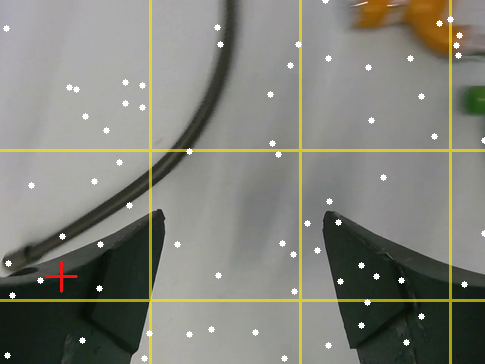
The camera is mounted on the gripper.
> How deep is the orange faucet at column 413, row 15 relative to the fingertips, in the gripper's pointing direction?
137 mm
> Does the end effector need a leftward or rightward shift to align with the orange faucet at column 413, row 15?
right
